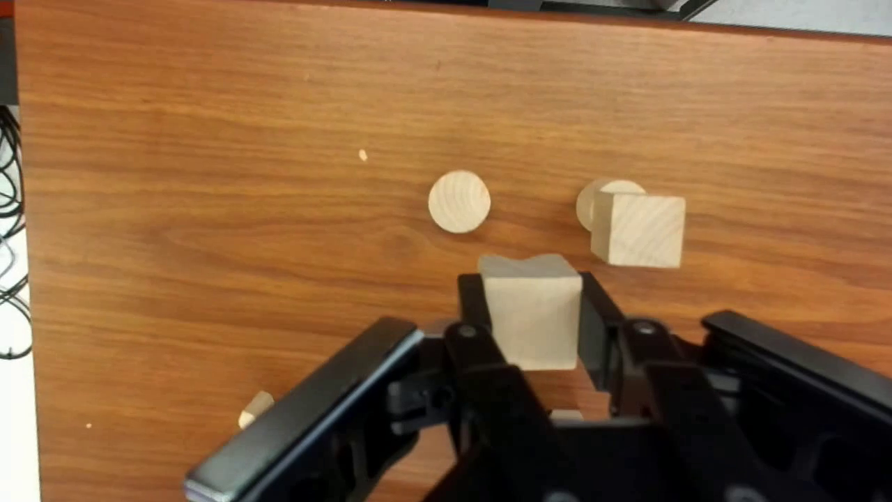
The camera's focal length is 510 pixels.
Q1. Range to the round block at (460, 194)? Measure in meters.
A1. 0.24

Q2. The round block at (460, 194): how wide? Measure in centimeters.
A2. 3

